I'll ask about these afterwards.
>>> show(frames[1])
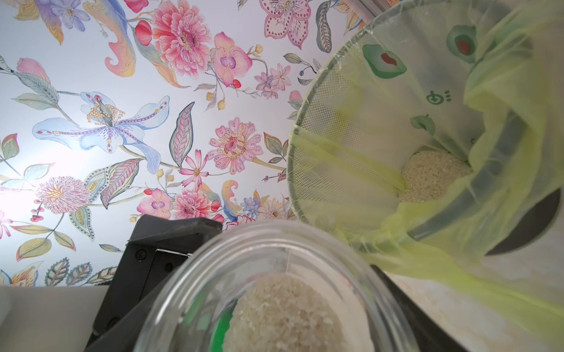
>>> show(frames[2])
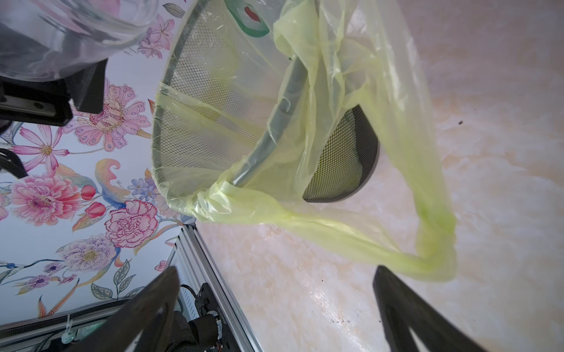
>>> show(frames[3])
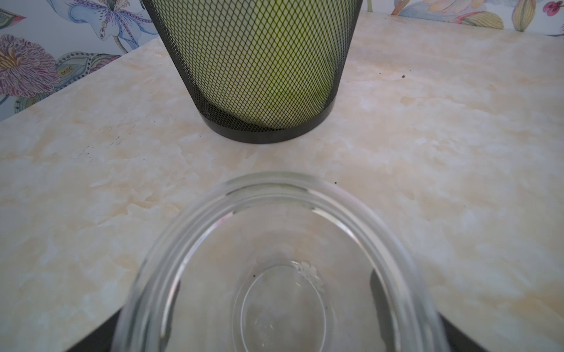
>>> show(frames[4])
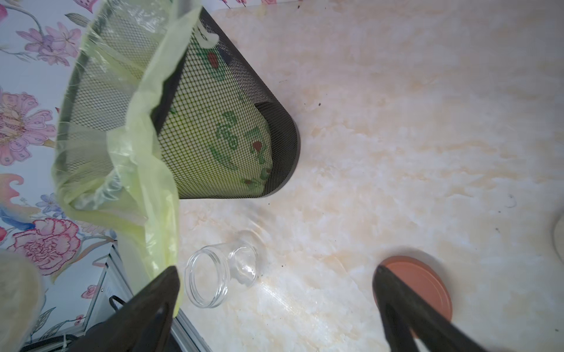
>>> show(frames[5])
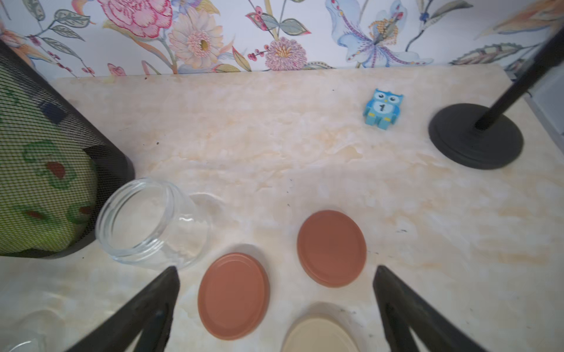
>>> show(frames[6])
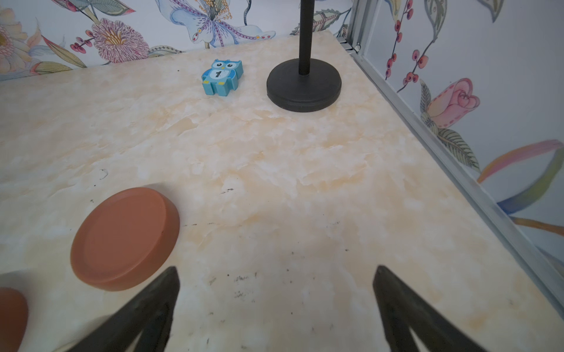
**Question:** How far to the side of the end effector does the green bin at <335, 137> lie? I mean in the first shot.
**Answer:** Maybe 9.1 cm to the right.

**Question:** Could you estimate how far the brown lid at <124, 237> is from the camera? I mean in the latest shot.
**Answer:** Looks like 17.2 cm.

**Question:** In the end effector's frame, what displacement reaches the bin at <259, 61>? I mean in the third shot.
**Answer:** Shift 1.4 cm to the left, 8.9 cm up and 11.1 cm forward.

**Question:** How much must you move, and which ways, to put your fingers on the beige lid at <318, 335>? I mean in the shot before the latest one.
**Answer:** You'd move 4.4 cm to the right, 14.6 cm down and 4.8 cm forward.

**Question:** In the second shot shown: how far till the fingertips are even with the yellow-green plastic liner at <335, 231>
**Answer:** Approximately 3.9 cm.

